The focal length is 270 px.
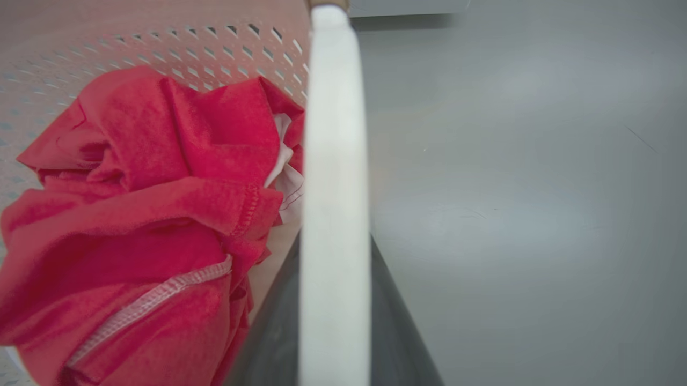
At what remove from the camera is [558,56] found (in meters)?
0.307

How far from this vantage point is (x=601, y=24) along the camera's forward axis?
0.300 m

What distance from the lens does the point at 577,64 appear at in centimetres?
30.2

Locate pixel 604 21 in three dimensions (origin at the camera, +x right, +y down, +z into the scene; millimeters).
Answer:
(316, -233, 299)

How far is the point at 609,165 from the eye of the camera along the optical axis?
277 millimetres

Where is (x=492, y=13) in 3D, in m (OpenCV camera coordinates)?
(0.186, -0.249, 0.321)

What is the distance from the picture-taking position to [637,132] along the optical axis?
0.282m

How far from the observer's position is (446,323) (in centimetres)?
19.8

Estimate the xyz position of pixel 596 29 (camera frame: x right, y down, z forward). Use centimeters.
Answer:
(30.4, -22.2, 30.1)

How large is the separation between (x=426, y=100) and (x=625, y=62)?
262mm

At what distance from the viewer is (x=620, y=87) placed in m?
0.291

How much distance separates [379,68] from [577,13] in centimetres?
27.0

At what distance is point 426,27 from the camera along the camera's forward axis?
0.936 feet

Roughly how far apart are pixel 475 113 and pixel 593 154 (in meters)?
0.158

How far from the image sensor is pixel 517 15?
1.050ft
